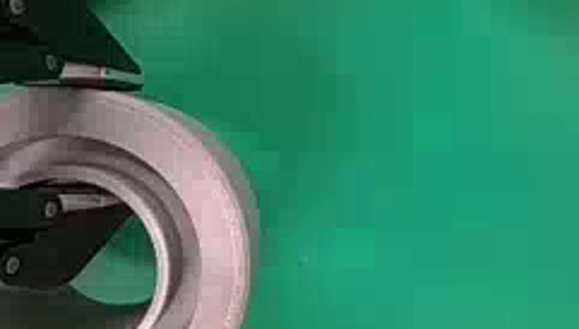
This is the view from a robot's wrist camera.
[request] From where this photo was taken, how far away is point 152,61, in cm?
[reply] 23 centimeters.
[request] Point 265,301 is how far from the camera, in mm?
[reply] 268 millimeters.
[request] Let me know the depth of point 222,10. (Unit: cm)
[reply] 23 centimeters.
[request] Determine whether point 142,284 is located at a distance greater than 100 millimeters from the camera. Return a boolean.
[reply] True
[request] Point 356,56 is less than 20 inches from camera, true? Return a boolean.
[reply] True
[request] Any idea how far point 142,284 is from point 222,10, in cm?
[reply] 13 centimeters.
